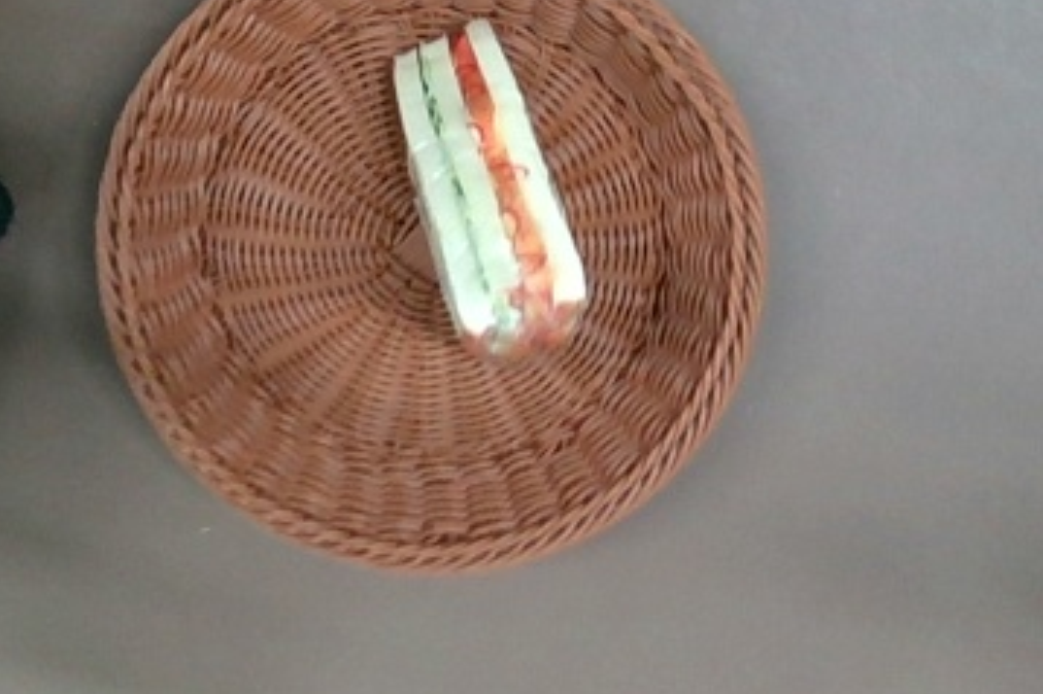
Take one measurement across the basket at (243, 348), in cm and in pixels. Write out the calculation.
Real size ≈ 29.0 cm
Edges: (97, 243), (764, 243)
Apparent size = 764 − 97 = 667 px
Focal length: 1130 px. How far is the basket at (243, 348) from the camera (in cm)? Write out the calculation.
Distance = focal length × real size / apparent size = 1130 × 29.0 / 667 = 49.1 cm
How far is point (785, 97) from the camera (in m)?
0.526
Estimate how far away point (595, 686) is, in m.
0.598
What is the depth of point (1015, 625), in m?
0.585
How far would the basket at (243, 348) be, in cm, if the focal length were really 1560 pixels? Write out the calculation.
Distance = focal length × real size / apparent size = 1560 × 29.0 / 667 = 67.8 cm
